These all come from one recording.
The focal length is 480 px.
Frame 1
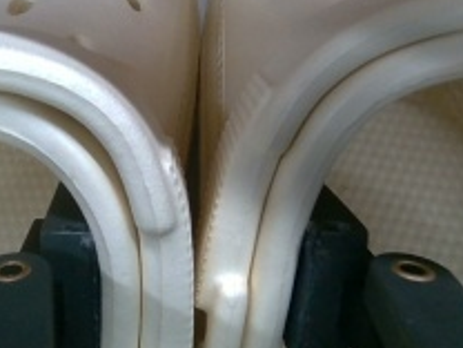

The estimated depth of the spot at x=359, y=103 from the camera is 73 millimetres.
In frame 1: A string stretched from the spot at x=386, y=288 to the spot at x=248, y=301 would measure 21 millimetres.
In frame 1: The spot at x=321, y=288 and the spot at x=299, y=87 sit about 31 millimetres from each other.
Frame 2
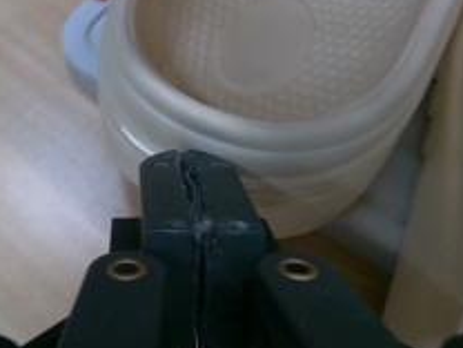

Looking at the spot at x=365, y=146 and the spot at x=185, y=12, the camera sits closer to the spot at x=365, y=146.
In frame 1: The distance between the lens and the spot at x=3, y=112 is 65 millimetres.
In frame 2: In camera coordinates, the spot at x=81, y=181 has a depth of 159 millimetres.
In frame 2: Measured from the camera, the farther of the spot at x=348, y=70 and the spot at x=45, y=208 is the spot at x=45, y=208.
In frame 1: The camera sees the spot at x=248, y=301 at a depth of 79 millimetres.
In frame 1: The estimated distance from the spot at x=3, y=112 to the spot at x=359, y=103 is 51 millimetres.
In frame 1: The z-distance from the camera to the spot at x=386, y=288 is 70 millimetres.
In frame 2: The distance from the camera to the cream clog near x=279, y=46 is 131 millimetres.
